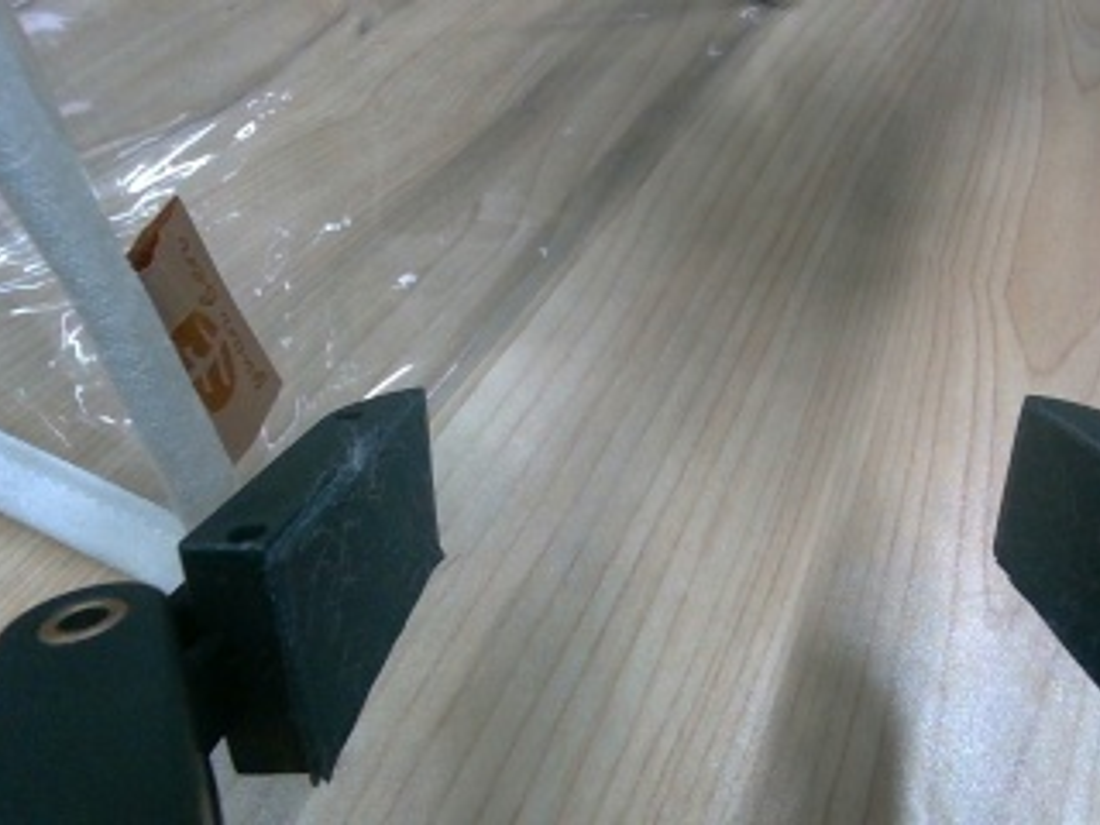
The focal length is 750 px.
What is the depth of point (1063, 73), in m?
0.23
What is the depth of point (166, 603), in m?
0.06
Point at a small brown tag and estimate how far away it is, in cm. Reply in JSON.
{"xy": [221, 352], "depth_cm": 9.5}
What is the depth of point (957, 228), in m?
0.18
